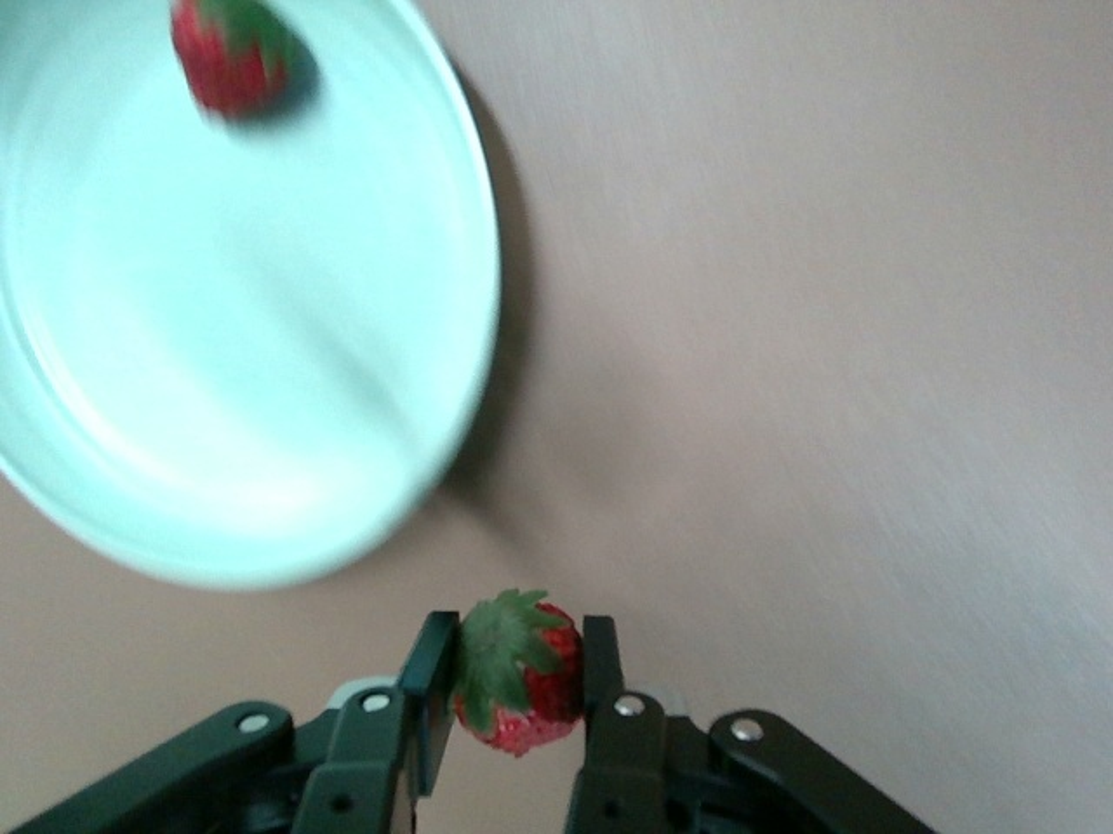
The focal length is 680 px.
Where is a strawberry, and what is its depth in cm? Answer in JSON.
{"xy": [519, 655], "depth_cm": 14.6}
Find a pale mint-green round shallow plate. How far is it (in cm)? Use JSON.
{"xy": [249, 313], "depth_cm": 21.7}
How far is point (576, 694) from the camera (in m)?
0.15
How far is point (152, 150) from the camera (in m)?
0.21
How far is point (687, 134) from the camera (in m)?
0.18
